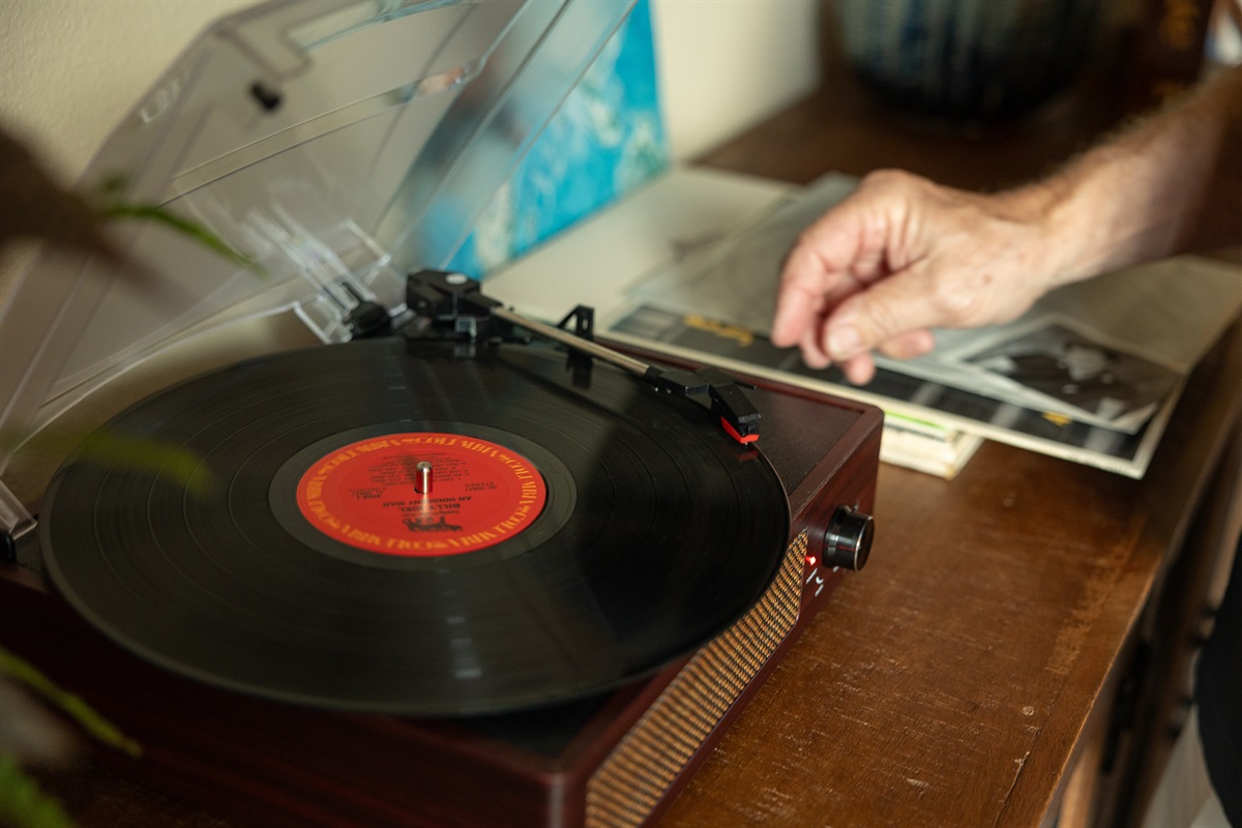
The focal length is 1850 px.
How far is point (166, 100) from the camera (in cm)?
67.2
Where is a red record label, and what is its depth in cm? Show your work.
Pixel: (421, 494)
Edge pixels: (297, 494), (545, 492)
Apparent size = sqrt((545 - 297)^2 + (494 - 492)^2) = 248 px
True size: about 10.2 cm
Depth = focal length * true size / apparent size = 1850 * 10.2 / 248 = 76.1 cm
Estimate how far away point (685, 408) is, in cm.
84.7
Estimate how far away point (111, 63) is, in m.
0.917
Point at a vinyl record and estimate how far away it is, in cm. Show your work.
Pixel: (406, 541)
Edge pixels: (46, 535), (785, 529)
Apparent size = sqrt((785 - 46)^2 + (535 - 529)^2) = 739 px
True size: about 29.3 cm
Depth = focal length * true size / apparent size = 1850 * 29.3 / 739 = 73.3 cm
